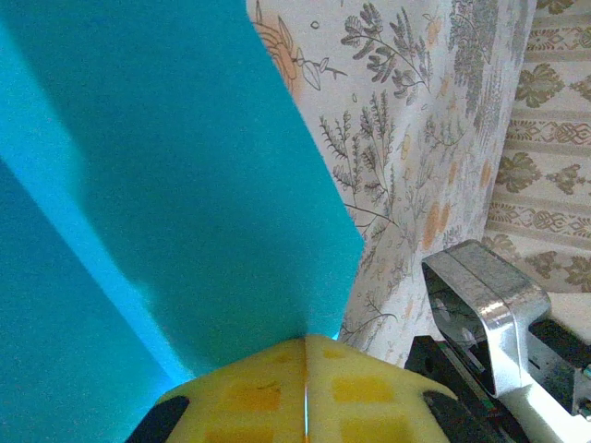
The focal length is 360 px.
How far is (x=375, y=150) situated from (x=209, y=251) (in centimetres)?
11.6

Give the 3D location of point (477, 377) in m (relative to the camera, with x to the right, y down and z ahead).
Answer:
(0.076, 0.065, 0.151)

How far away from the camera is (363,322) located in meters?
0.203

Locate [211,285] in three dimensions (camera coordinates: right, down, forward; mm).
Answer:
(-17, 13, 72)

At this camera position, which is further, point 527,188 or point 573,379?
point 527,188

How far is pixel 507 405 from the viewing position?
0.145 metres

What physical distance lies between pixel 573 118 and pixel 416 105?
0.516m

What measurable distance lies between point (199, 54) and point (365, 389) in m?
0.066

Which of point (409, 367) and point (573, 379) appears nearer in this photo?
point (573, 379)

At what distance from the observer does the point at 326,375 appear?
70 mm

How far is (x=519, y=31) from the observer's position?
0.443 metres

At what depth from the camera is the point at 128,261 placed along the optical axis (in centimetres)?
6.3

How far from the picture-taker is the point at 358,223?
167mm

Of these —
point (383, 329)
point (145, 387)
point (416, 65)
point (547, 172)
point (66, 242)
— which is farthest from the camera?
point (547, 172)

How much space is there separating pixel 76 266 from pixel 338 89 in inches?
3.95

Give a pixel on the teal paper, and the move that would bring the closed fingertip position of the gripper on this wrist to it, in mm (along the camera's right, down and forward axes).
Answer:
(186, 185), offset (-21, -41, -31)

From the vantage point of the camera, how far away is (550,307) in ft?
0.365

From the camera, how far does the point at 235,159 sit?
0.066 meters
